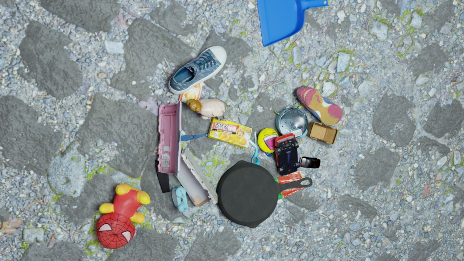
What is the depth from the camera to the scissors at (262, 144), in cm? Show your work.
Edge pixels: (272, 128), (251, 162)
Real size across the line of sight ~ 15.0 cm
Size in pixels = sqrt((272 - 251)**2 + (162 - 128)**2) = 40 px
Focal length ~ 330 px
Distance = focal length * real size / size in pixels = 330 * 15.0 / 40 = 123.8 cm
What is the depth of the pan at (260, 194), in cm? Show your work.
Edge pixels: (242, 225), (306, 177)
Real size across the line of sight ~ 29.0 cm
Size in pixels = sqrt((306 - 242)**2 + (225 - 177)**2) = 80 px
Distance = focal length * real size / size in pixels = 330 * 29.0 / 80 = 119.6 cm
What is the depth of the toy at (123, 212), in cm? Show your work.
Edge pixels: (141, 190), (104, 247)
Real size across the line of sight ~ 22.5 cm
Size in pixels = sqrt((141 - 104)**2 + (247 - 190)**2) = 68 px
Distance = focal length * real size / size in pixels = 330 * 22.5 / 68 = 109.2 cm
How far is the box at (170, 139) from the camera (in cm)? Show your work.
Edge pixels: (169, 103), (168, 174)
Real size across the line of sight ~ 22.7 cm
Size in pixels = sqrt((169 - 168)**2 + (174 - 103)**2) = 71 px
Distance = focal length * real size / size in pixels = 330 * 22.7 / 71 = 105.5 cm
